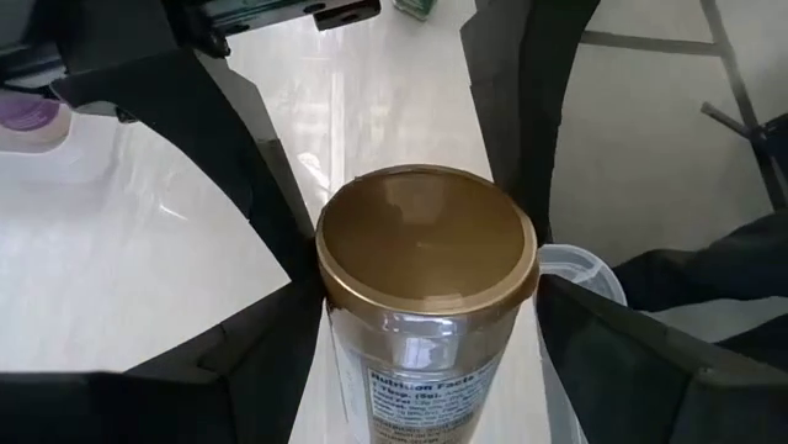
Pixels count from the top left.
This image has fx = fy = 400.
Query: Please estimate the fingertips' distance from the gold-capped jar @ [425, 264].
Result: ~1.1 centimetres
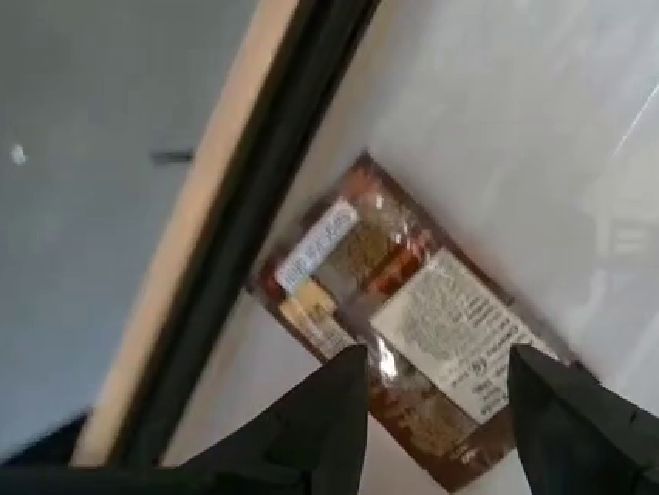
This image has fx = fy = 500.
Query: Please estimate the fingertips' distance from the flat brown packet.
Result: ~8.0 centimetres
